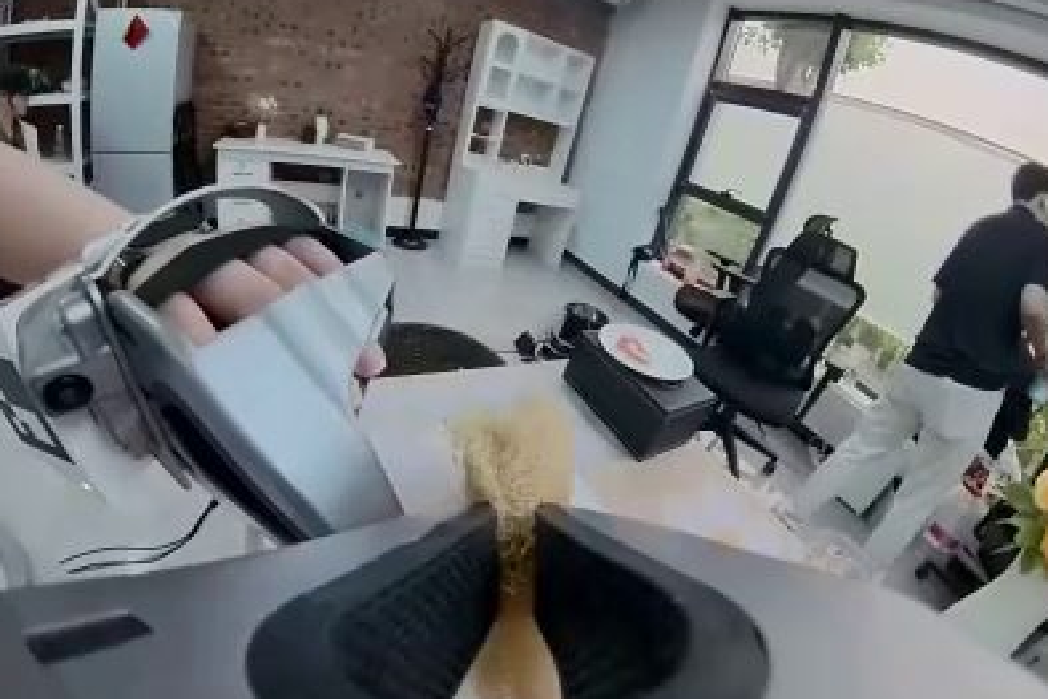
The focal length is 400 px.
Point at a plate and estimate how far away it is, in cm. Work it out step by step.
Pixel: (647, 352)
Edges: (602, 328), (692, 373)
Span in the image = sqrt((692 - 602)**2 + (373 - 328)**2) = 101 px
True span ~ 15.6 cm
Depth = focal length * true span / span in the image = 400 * 15.6 / 101 = 61.8 cm
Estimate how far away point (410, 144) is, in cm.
309.7
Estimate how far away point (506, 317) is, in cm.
268.6
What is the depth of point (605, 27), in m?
3.31
